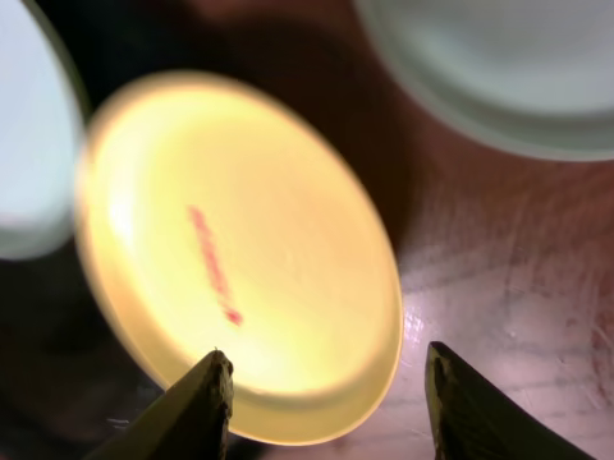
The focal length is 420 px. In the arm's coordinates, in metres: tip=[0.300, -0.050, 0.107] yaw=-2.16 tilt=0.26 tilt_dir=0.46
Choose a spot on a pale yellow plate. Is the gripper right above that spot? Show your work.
Pale yellow plate: at (233, 240)
Where the gripper would land: (367, 240)
Offset right in the image: about -0.069 m
Offset up in the image: about -0.008 m
Image right, in the arm's axes = (cos(yaw), sin(yaw)) = (cos(-2.16), sin(-2.16)) = (-0.556, -0.831)
Image up, in the arm's axes = (-sin(yaw), cos(yaw)) = (0.831, -0.556)
Move = offset right * image right + offset up * image up = -0.069 * (-0.556, -0.831) + (-0.008) * (0.831, -0.556) = (0.032, 0.062) m
Target = tip + move = (0.300, -0.050) + (0.032, 0.062) = (0.332, 0.012) m
Distance to move = sqrt(0.032^2 + 0.062^2) = 0.070 m
Lined up (within 0.02 m)? 0.070 >= 0.02, so no
